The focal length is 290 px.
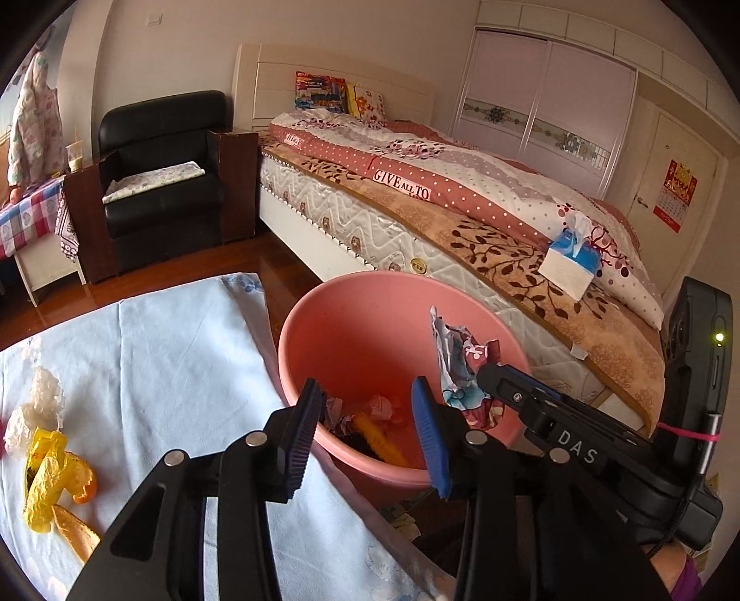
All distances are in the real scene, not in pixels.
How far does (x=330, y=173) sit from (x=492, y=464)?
856mm

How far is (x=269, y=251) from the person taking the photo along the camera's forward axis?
1.282 metres

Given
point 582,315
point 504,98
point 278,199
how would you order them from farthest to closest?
point 504,98
point 278,199
point 582,315

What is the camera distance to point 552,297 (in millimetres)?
423

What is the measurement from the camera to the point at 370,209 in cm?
70.2

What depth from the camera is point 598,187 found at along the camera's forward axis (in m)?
1.696

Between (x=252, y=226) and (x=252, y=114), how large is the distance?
0.816m

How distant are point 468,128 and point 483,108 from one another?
12.01 inches

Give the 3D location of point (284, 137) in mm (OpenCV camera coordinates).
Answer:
(-368, -770, 1035)

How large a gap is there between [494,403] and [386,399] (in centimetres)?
25.3

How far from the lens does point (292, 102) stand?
141.5 cm

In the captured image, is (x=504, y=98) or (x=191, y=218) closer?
(x=191, y=218)

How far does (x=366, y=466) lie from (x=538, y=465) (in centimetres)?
11.1

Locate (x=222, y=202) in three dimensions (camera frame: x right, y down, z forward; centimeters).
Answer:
(-65.6, -50.2, 108.9)

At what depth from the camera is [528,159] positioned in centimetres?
212.0

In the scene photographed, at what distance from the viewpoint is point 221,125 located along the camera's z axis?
4.088 feet

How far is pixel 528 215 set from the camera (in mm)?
497

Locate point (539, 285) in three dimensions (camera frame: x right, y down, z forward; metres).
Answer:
(0.304, -0.051, 0.442)

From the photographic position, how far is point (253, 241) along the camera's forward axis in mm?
1319

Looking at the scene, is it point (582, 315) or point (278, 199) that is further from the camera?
point (278, 199)

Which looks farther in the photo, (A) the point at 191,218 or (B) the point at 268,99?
(B) the point at 268,99

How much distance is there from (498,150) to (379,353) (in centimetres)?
290.7

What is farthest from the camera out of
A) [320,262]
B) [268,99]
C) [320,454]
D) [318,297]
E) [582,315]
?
[268,99]
